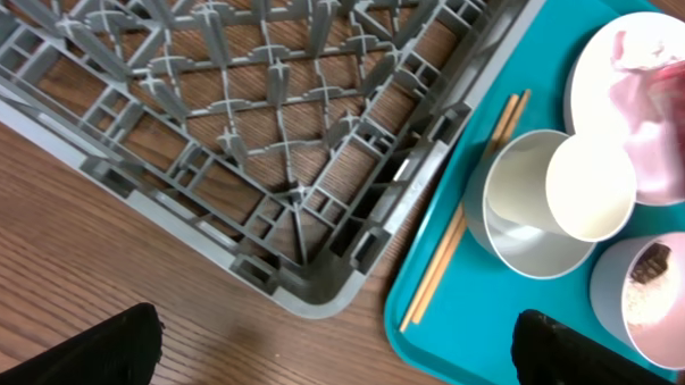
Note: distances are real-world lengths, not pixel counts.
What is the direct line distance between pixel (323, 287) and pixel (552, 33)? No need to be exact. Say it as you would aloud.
Three hundred thirty-three millimetres
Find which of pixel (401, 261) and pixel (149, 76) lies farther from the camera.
Pixel (401, 261)
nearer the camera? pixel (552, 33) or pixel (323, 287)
Pixel (323, 287)
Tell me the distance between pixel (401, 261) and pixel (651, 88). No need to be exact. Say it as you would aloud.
Three hundred six millimetres
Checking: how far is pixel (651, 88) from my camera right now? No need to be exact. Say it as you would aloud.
Three hundred sixty-seven millimetres
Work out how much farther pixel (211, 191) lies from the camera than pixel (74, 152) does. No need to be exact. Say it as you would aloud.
One hundred seven millimetres
